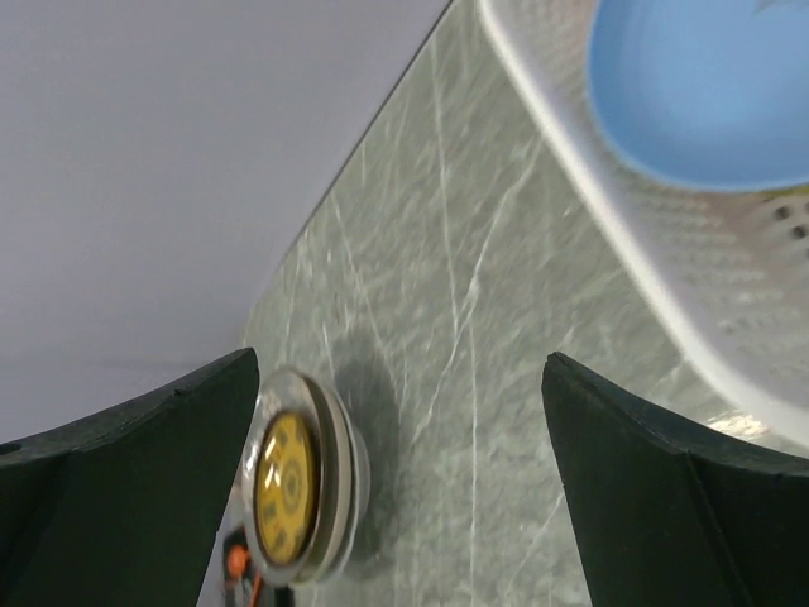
Prompt: lateral offset of the blue plate at pixel (698, 85) from the end effector's fingertips.
Response: Right by 13.2 cm.

Prompt: Check whether the yellow plate at pixel (287, 467) sits less than 20 cm away from the jaw tips. (Y/N)
Response: N.

Prompt: Robot, how far forward along the gripper's axis is the blue plate at pixel (698, 85) from your fingertips?
Response: 13.5 cm.

